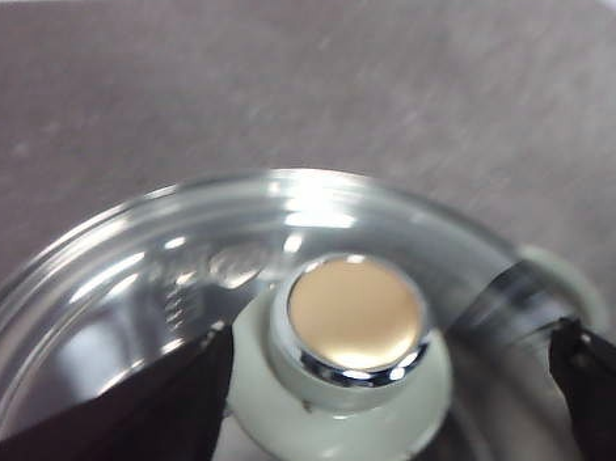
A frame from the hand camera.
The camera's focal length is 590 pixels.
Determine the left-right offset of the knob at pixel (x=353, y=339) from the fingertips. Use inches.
Left by 0.5 in.
